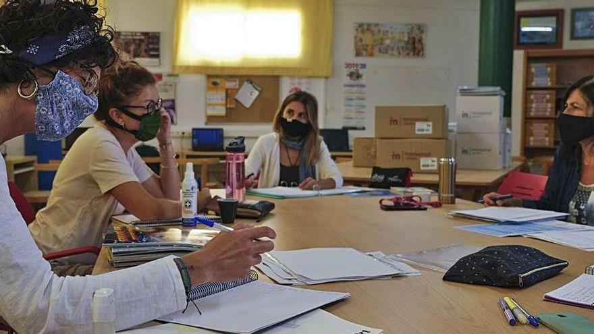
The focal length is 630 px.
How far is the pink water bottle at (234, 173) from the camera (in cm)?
257.0
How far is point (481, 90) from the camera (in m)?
4.699
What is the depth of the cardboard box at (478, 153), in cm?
473.0
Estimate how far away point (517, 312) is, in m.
1.146
